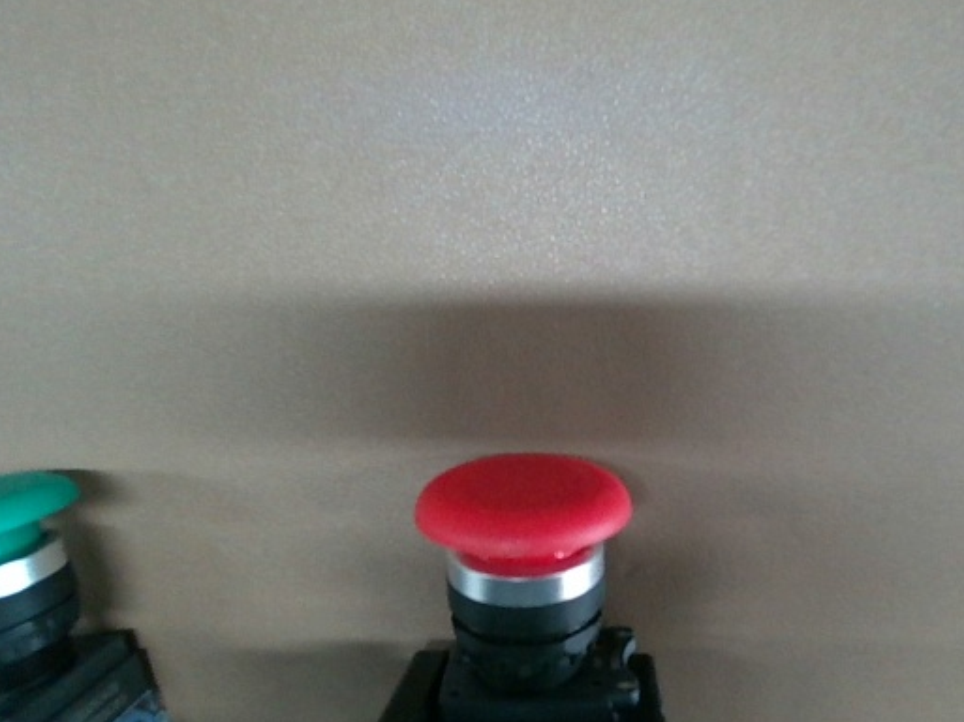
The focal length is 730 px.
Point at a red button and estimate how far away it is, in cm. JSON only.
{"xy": [525, 514], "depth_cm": 12.6}
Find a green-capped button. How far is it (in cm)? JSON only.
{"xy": [14, 501], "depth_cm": 13.3}
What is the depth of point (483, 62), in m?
0.13
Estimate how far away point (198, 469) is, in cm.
15.2
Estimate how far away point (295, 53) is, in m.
0.13
